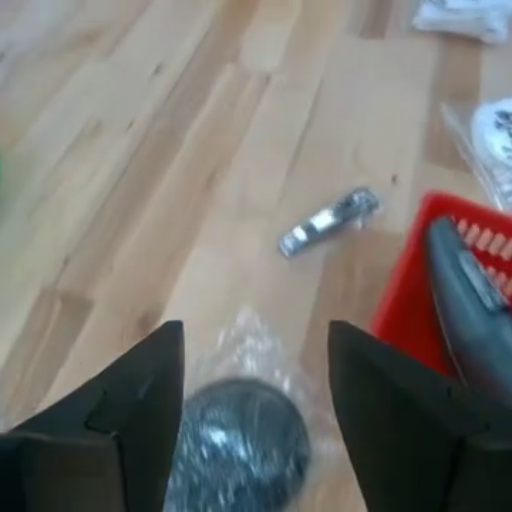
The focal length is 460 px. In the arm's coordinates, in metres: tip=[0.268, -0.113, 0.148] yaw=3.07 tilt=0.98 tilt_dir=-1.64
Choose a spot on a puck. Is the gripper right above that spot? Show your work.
Puck: pixel (239, 441)
Going straight down, the gripper lands at: (243, 473)
Offset right in the picture ≈ -0.001 m
Offset up in the picture ≈ 0.016 m
Picture right, in the arm's axes = (cos(yaw), sin(yaw)) = (cos(3.07), sin(3.07)) = (-0.997, 0.072)
Picture up, in the arm's axes = (-sin(yaw), cos(yaw)) = (-0.072, -0.997)
Move = offset right × picture right + offset up × picture up = -0.001 × (-0.997, 0.072) + 0.016 × (-0.072, -0.997) = (0.000, -0.016) m
New position = tip + move = (0.268, -0.113) + (0.000, -0.016) = (0.268, -0.129) m
Distance to move = √(0.000² + (-0.016)²) = 0.016 m
Lined up (within 0.02 m)? 0.016 < 0.02, so yes
